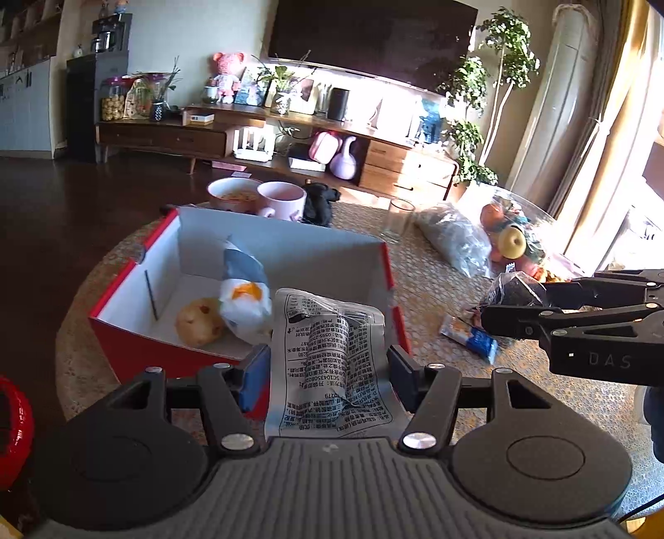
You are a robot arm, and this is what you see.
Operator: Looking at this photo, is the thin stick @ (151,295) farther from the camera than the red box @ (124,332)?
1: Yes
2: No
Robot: 1
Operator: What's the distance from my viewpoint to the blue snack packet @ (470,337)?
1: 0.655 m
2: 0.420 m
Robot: 2
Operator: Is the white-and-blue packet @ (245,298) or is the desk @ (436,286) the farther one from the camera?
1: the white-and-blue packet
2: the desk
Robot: 2
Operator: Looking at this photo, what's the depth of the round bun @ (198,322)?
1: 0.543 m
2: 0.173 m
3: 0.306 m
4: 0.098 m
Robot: 3
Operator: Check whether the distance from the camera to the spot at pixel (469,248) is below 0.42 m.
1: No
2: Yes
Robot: 1
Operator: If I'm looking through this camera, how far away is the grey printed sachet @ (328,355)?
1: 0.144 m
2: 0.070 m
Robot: 1
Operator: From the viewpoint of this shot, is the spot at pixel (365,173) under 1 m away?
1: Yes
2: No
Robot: 2
